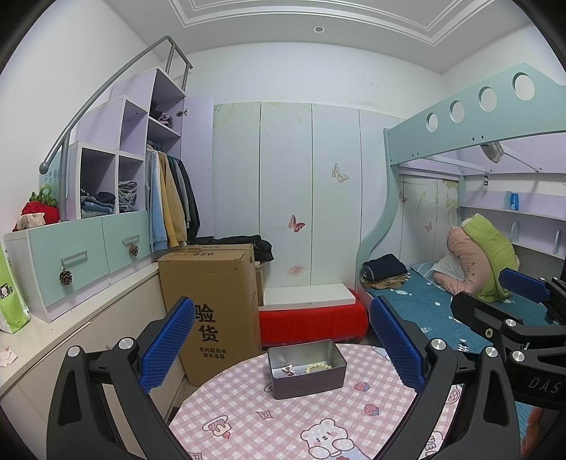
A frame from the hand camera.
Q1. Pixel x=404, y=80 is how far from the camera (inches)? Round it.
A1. About 59 in.

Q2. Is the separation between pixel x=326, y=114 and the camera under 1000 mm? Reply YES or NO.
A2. NO.

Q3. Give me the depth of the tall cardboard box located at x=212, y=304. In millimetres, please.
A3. About 967 mm.

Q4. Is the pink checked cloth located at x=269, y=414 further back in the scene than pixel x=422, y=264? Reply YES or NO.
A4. NO.

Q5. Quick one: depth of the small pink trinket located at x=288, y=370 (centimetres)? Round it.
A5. About 42 cm.

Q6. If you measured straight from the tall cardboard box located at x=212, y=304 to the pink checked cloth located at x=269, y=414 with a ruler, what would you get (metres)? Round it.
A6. About 0.73 m.

